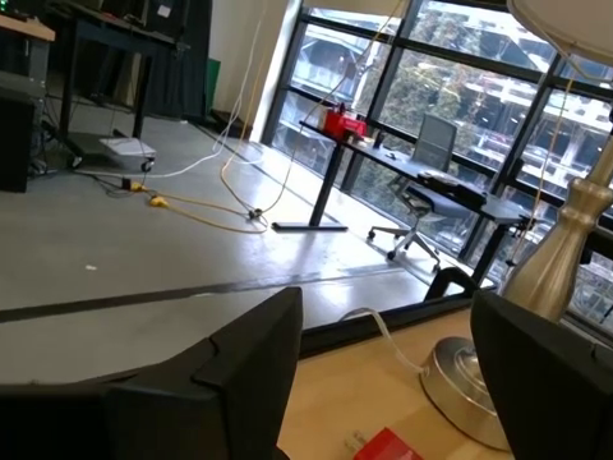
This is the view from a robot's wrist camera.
Input: Which lies at a shorter distance from the camera: the spot at pixel (233, 136) or the spot at pixel (137, 153)?
Options: the spot at pixel (233, 136) | the spot at pixel (137, 153)
Output: the spot at pixel (137, 153)
Input: Give the 3D distance separating the spot at pixel (90, 224) and the spot at pixel (233, 136).
Options: 3.08 m | 5.44 m
Output: 3.08 m
Input: Distance of the spot at pixel (436, 179) from the lens?
Options: 2.15 m | 1.13 m
Output: 2.15 m
